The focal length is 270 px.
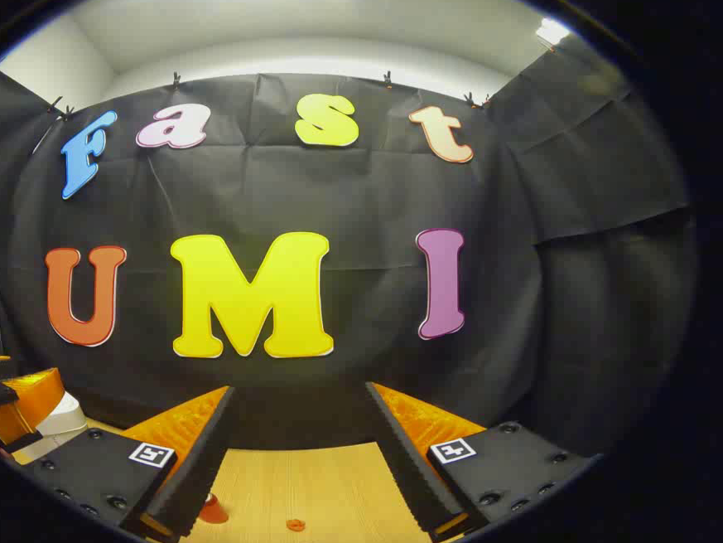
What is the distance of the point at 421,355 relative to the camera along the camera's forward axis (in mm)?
603

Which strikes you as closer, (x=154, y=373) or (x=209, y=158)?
(x=154, y=373)

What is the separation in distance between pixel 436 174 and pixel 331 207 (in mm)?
360

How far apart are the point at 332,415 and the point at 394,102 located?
43.59 inches

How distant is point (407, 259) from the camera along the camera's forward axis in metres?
0.610

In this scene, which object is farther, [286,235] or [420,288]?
[420,288]

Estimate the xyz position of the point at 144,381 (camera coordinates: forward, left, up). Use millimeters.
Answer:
(405, 477, -301)

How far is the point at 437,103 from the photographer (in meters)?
0.816

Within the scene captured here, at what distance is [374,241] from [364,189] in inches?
6.22

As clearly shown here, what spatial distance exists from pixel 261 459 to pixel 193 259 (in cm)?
59.9

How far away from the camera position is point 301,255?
53.7 cm

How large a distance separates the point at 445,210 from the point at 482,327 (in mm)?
370

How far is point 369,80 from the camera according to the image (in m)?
0.739

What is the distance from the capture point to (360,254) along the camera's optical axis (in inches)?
22.87

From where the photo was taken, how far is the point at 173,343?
0.438 m

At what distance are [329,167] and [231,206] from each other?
26.7 cm

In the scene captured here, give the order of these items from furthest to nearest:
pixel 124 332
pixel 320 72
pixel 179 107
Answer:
pixel 320 72, pixel 179 107, pixel 124 332

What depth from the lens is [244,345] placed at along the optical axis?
48.1 cm

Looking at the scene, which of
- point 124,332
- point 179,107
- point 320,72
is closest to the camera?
point 124,332

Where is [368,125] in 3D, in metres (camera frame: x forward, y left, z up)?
(0.700, -0.049, 0.500)

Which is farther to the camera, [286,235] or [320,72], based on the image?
[320,72]

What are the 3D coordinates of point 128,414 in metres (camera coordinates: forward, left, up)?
(0.381, 0.562, -0.441)

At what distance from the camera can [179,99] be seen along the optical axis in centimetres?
49.6
